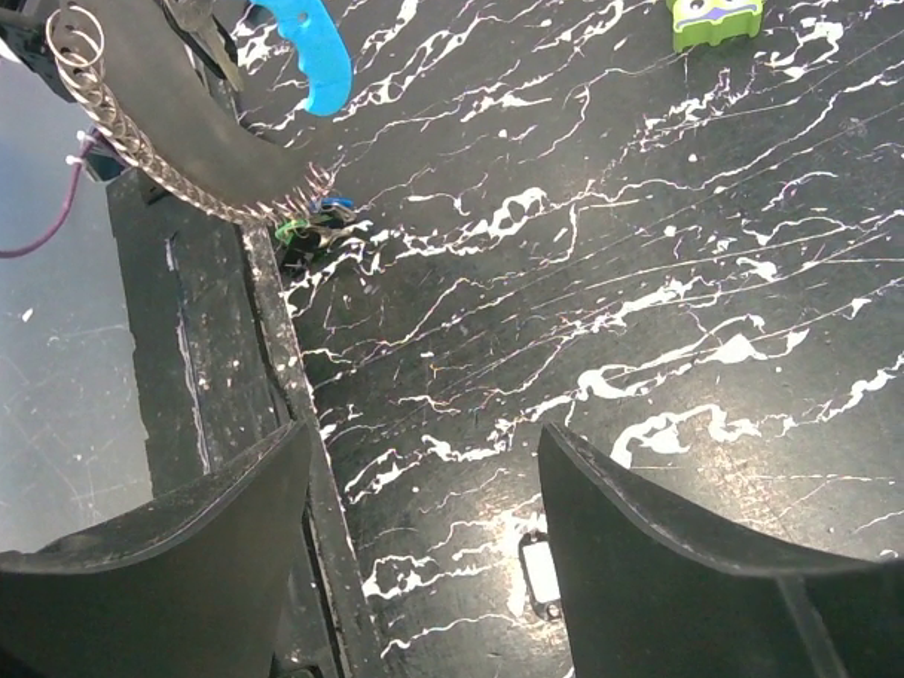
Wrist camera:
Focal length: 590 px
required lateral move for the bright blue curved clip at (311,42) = Left
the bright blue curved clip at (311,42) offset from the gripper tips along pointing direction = 22.5 centimeters
